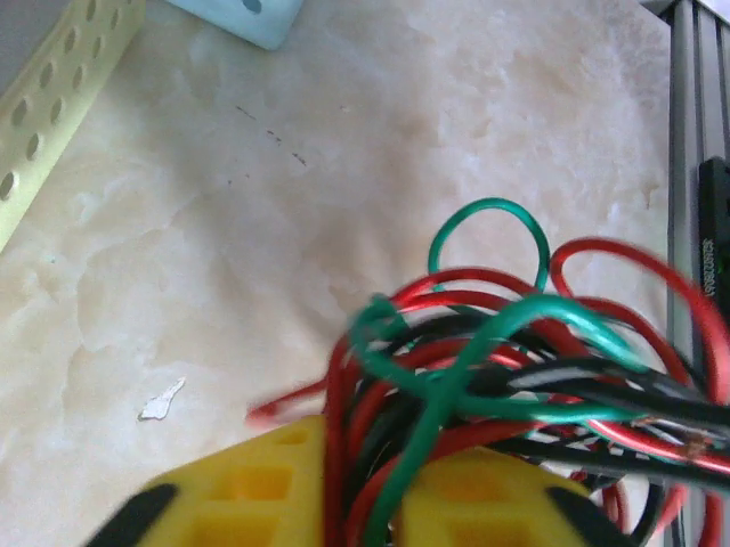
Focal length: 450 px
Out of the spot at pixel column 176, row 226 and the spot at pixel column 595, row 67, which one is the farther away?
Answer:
The spot at pixel column 595, row 67
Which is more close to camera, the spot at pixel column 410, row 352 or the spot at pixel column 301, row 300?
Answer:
The spot at pixel column 410, row 352
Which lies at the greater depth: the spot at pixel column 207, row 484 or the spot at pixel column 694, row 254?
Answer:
The spot at pixel column 694, row 254
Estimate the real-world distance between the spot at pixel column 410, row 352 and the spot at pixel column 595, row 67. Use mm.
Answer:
327 mm
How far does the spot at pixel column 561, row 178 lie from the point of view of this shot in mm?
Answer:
256 mm
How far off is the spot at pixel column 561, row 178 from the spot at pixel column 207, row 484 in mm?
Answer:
252 mm
